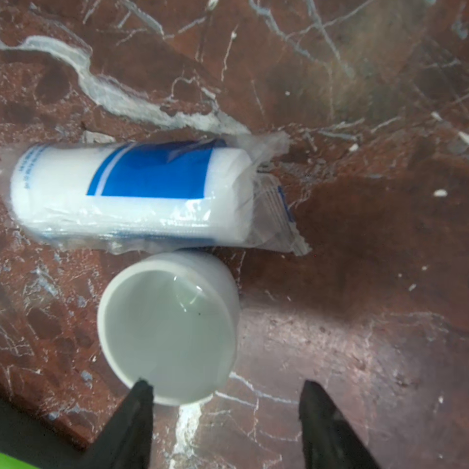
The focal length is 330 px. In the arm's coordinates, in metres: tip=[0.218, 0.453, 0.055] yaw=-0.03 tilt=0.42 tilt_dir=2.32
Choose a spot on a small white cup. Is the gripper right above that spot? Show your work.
Small white cup: at (184, 365)
Spot straight below the gripper: (224, 382)
Error right in the picture ≈ -0.015 m
Error up in the picture ≈ 0.000 m
Picture right, in the arm's axes = (cos(yaw), sin(yaw)) = (cos(-0.03), sin(-0.03)) = (1.000, -0.030)
Picture up, in the arm's axes = (-sin(yaw), cos(yaw)) = (0.030, 1.000)
Move = error right × picture right + error up × picture up = -0.015 × (1.000, -0.030) + 0.000 × (0.030, 1.000) = (-0.015, 0.000) m
Target = tip + move = (0.218, 0.453) + (-0.015, 0.000) = (0.203, 0.453) m
Length of the move = √((-0.015)² + 0.000²) = 0.015 m
Lined up (within 0.02 m)? 0.015 < 0.02, so yes
